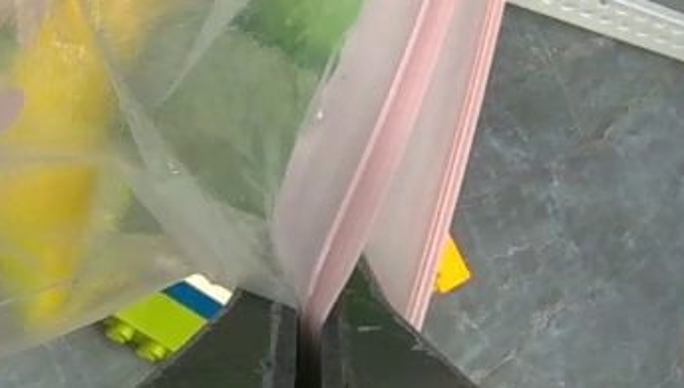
Operator: Can you tell how far the spot at [402, 377] is from the camera? No need to be exact.
Robot: 9 cm.
Operator: Estimate how far from the lens the spot at [525, 74] is. No need to be exact.
Robot: 53 cm.
Operator: From this vantage point, how far off is the spot at [683, 170]? No need to be exact.
Robot: 56 cm.
Operator: Which has the larger depth value, the spot at [502, 114] or the spot at [273, 363]?
Robot: The spot at [502, 114].
Operator: Looking at this photo, what's the depth of the spot at [617, 32]? No need to be exact.
Robot: 55 cm.
